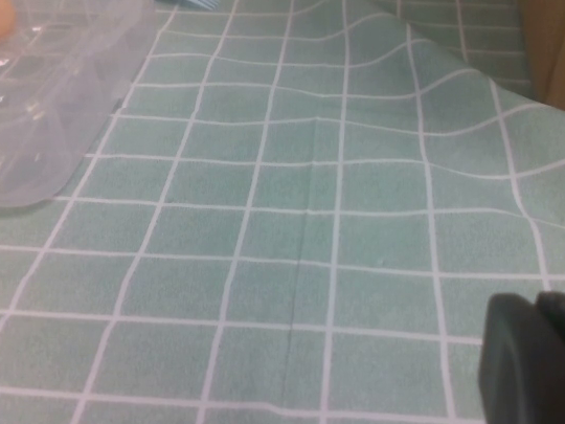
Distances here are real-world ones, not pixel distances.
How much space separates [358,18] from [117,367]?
31.7 cm

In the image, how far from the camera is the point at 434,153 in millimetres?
349

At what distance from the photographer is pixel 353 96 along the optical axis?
399 millimetres

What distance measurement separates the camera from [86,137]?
0.369 m

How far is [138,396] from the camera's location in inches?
9.70

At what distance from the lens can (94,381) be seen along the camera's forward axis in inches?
9.97

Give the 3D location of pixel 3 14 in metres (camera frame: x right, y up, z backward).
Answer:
(-0.193, 0.138, -0.446)

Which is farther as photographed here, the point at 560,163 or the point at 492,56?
the point at 492,56

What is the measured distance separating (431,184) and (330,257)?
7.4cm

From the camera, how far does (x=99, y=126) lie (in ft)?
1.271

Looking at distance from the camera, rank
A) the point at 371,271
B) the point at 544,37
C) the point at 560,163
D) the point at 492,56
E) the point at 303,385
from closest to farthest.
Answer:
1. the point at 303,385
2. the point at 371,271
3. the point at 560,163
4. the point at 544,37
5. the point at 492,56

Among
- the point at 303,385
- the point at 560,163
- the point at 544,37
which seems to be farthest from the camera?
the point at 544,37

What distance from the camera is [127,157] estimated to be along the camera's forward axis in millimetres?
367

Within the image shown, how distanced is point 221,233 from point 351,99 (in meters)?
0.137

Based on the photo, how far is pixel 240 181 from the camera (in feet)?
1.136

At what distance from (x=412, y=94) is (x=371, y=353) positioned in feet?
0.642

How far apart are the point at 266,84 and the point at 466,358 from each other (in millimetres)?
235

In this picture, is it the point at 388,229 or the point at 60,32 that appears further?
the point at 60,32

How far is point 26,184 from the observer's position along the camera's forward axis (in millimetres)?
330

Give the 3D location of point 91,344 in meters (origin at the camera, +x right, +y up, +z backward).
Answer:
(-0.080, -0.056, -0.268)

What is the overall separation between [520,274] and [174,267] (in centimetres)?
15.8

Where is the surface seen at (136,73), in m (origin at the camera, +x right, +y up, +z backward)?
(-0.100, 0.095, -0.436)

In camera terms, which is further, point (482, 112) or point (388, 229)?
point (482, 112)
